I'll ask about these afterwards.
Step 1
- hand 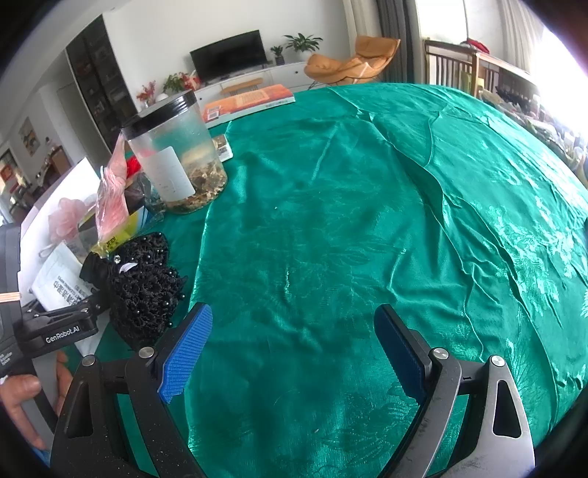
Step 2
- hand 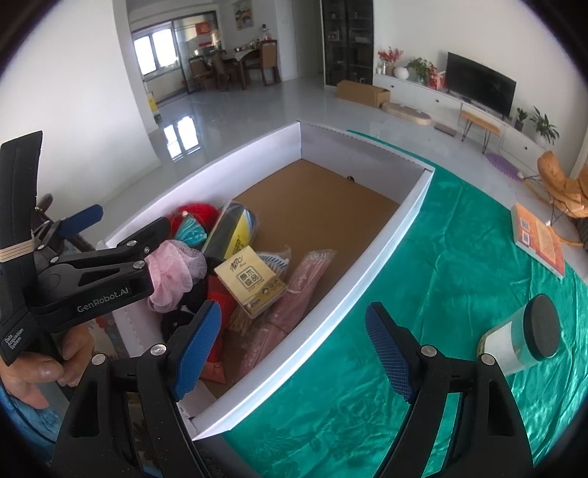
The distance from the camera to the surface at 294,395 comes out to 22 centimetres.
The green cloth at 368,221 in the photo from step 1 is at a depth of 17 centimetres.
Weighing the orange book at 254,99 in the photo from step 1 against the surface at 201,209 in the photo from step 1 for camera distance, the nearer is the surface at 201,209 in the photo from step 1.
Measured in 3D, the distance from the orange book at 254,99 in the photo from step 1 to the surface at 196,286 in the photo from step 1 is 44 centimetres.
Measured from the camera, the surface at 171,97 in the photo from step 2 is 356 centimetres away.
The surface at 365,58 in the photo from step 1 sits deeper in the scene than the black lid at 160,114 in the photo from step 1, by 139 centimetres.
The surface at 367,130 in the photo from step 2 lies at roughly 184 centimetres from the camera.
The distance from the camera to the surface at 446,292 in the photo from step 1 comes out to 12 centimetres.
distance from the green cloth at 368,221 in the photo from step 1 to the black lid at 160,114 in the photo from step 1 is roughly 20 centimetres
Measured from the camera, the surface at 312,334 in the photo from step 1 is 12 centimetres away.
